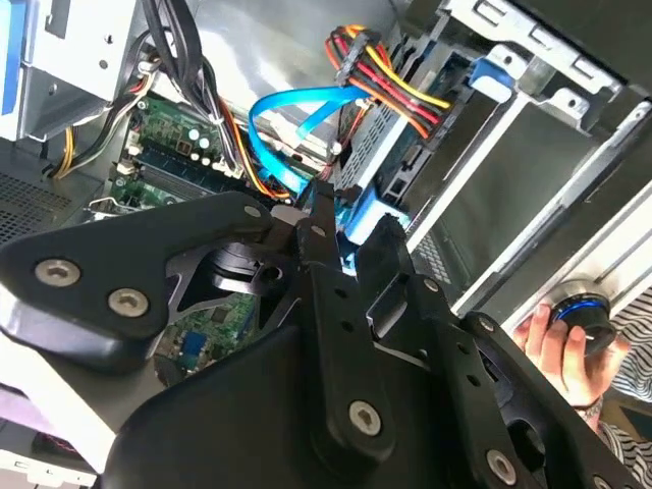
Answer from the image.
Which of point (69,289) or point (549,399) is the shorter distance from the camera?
Point (69,289).
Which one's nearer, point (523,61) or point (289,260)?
Point (289,260) is nearer the lens.
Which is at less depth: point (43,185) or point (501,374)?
Point (501,374) is closer to the camera.
